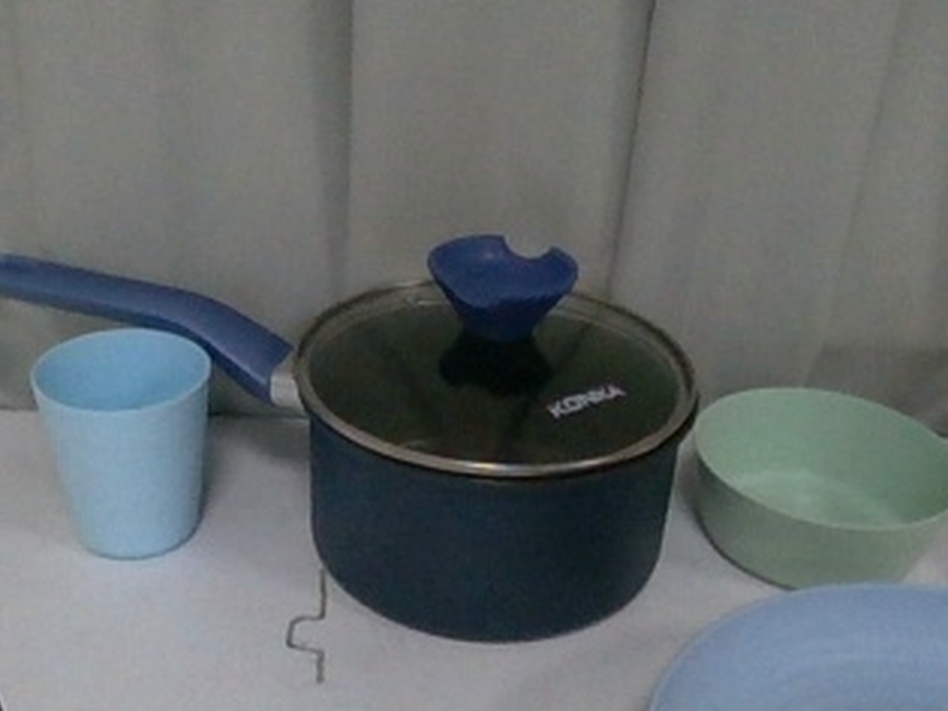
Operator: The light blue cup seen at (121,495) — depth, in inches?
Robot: 20.5 in
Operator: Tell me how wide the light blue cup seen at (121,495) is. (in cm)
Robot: 6.4 cm
